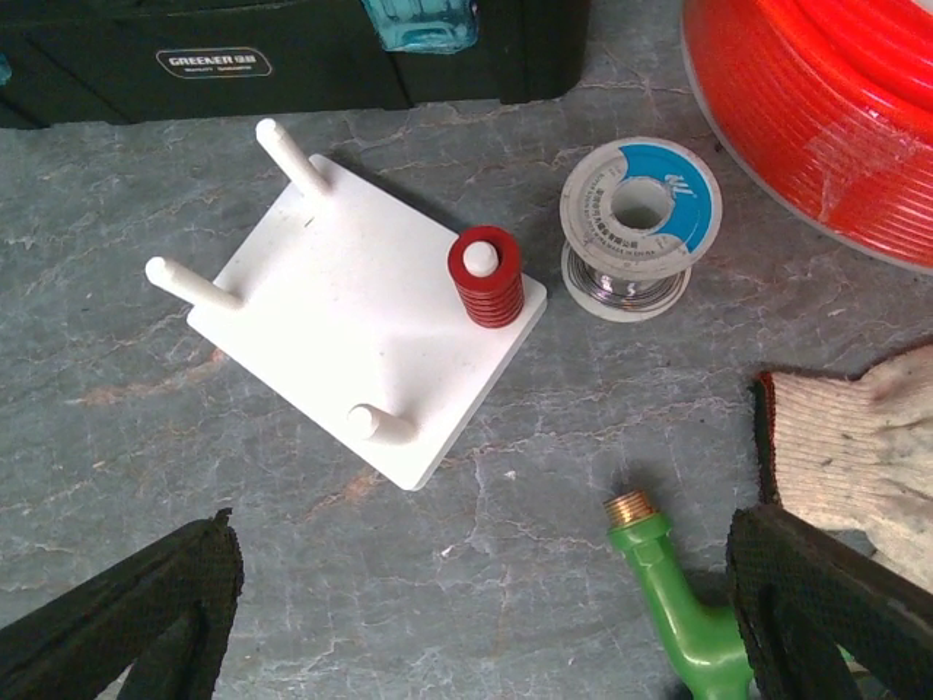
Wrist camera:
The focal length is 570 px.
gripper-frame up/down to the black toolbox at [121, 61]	2.9 inches up
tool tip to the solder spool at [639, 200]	7.2 inches
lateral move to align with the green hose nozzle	3.7 inches to the right
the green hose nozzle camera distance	8.8 inches
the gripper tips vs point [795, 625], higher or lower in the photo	higher
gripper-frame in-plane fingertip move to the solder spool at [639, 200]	2.7 inches to the right, then 0.8 inches up
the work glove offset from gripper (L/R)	6.4 inches to the right
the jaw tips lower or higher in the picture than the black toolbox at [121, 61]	lower
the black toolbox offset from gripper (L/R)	7.3 inches to the left
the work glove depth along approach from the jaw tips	5.2 inches
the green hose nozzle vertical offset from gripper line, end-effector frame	5.3 inches down
